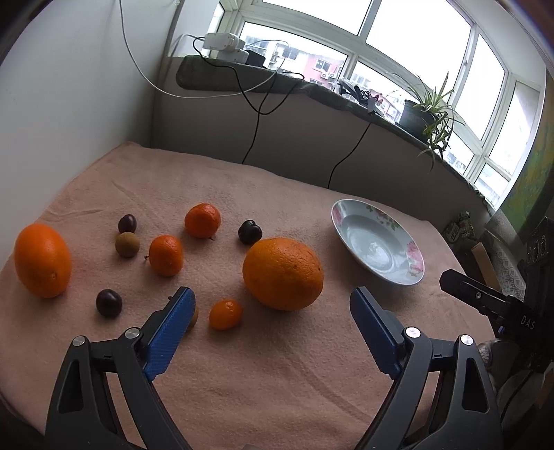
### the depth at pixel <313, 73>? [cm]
99.1

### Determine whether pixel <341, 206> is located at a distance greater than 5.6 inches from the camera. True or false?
true

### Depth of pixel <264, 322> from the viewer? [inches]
6.8

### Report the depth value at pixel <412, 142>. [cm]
49.2

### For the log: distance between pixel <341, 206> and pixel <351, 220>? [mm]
28

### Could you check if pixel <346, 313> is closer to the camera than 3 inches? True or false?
false

